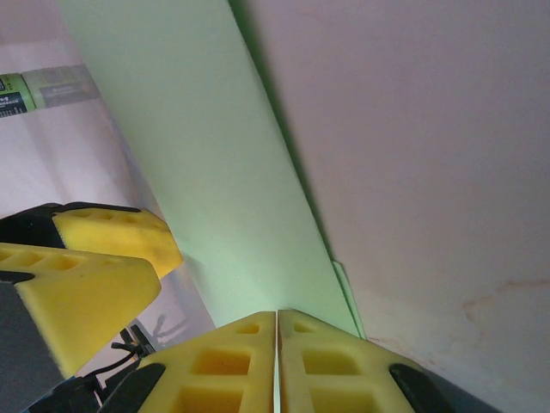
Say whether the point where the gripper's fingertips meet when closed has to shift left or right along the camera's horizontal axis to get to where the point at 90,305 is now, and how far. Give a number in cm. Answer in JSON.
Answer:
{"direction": "left", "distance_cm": 6.2}

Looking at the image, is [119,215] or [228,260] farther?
[119,215]

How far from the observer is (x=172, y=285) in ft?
0.77

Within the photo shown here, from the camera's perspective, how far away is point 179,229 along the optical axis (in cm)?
14.6

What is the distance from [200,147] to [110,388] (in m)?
0.46

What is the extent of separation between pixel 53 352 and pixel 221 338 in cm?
6.8

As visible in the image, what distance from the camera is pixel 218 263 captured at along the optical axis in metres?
0.12

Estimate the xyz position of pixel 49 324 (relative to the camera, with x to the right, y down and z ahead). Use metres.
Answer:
(-0.069, 0.036, 0.103)

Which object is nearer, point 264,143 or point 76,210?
point 264,143

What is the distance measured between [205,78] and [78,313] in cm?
8.5

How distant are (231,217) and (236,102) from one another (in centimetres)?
3.6

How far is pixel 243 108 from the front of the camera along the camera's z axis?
7.1 cm

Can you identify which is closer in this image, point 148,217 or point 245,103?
point 245,103

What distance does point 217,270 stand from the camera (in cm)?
12.8

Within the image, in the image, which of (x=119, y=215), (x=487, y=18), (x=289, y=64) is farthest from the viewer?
(x=119, y=215)

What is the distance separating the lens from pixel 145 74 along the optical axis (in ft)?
0.35

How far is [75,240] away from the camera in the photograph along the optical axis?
0.16 meters

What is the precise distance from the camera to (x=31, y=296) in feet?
0.33

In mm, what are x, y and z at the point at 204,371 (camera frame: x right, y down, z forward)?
(-15, 35, 71)

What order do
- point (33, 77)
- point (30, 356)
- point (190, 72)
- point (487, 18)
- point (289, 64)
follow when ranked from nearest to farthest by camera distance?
point (487, 18) < point (289, 64) < point (190, 72) < point (30, 356) < point (33, 77)

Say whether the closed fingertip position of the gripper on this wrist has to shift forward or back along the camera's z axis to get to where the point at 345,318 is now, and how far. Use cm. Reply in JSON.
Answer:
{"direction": "back", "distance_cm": 1.9}

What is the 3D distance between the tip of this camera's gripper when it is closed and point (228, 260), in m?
0.03

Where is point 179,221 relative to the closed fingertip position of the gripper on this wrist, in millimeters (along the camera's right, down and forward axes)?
(-41, -27, 48)

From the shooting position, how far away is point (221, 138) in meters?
0.08

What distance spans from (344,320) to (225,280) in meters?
0.06

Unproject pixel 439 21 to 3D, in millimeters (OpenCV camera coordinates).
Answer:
(19, -21, 38)
